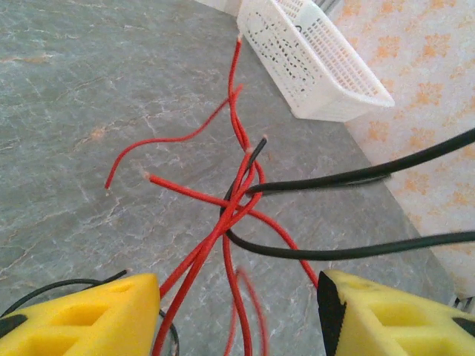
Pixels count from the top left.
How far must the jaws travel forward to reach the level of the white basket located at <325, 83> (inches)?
Approximately 16.1 in.

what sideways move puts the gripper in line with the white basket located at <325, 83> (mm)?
136 mm to the right.

